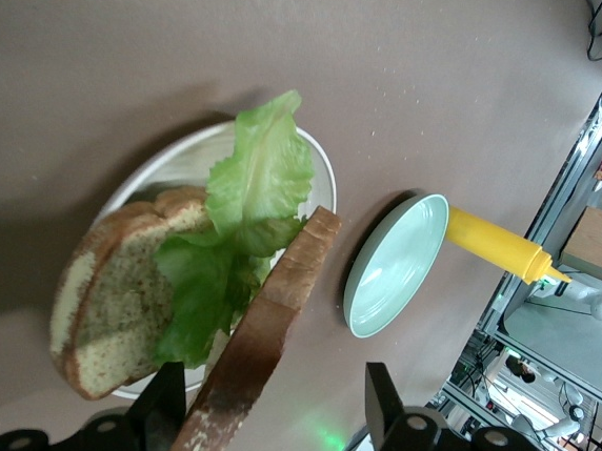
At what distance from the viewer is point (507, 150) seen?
71.3cm

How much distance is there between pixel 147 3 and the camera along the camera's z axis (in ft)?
0.601

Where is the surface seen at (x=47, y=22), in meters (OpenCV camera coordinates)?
(-0.100, -0.080, 0.160)

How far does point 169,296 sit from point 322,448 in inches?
24.39

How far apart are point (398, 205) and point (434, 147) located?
3.15 inches

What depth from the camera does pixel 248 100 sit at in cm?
25.0

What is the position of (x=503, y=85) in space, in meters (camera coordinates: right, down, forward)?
(0.277, -0.192, 0.554)

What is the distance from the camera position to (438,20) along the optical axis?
36.4 cm

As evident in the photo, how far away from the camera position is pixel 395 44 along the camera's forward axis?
333 mm

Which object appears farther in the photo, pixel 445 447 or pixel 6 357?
pixel 6 357

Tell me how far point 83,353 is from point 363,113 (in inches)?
10.57

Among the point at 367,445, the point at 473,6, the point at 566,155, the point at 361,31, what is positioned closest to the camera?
the point at 361,31

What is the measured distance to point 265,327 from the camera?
0.151m

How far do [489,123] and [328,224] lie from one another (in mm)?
484

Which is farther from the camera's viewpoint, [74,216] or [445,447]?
[74,216]

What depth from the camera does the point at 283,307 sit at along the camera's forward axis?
159mm

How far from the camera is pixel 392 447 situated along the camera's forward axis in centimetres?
9.9
